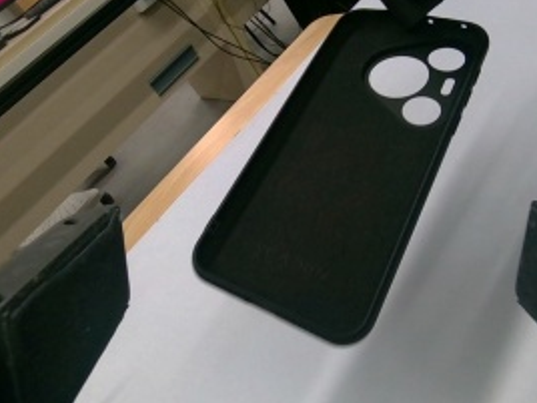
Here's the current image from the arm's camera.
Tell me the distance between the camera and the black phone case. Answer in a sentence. The image puts the black phone case at a depth of 17.9 cm.
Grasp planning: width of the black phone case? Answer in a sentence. A gripper closing on the black phone case needs an opening of about 7.8 cm.
